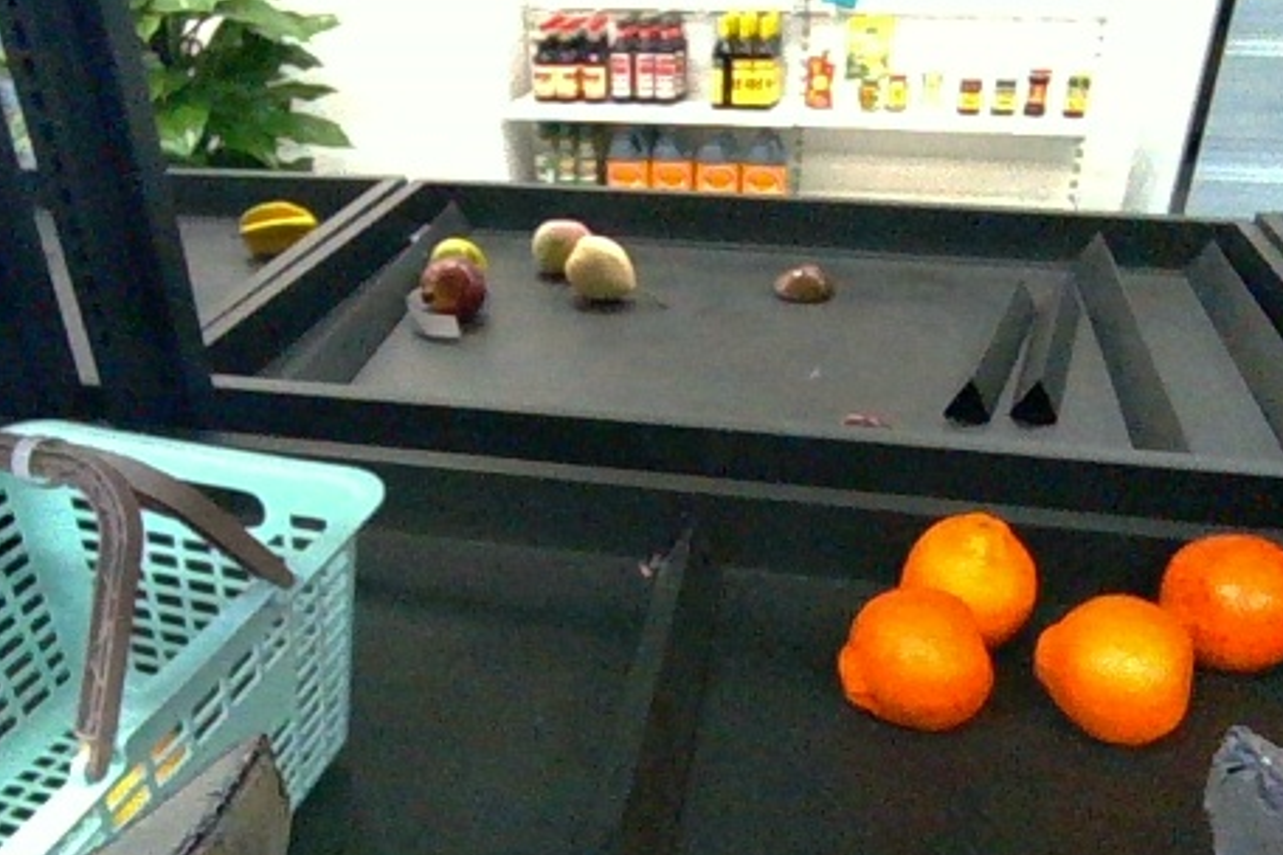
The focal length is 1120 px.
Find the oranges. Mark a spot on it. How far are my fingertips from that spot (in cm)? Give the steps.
Where the fingertips would meet: pixel (719, 761), depth: about 10.0 cm
Oranges: pixel (988, 614), depth: about 74.5 cm
Ahead = object depth - fingertip depth = 74.5 - 10.0 = 64.5 cm
Right of the fingertips: about 23.0 cm
Down from the fingertips: about 4.8 cm
Total distance = sqrt(ahead^2 + right^2 + down^2) = sqrt(64.5^2 + 23.0^2 + 4.8^2) = 68.6 cm
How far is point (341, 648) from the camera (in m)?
0.660
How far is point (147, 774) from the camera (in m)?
0.457
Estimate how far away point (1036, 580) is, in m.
0.773
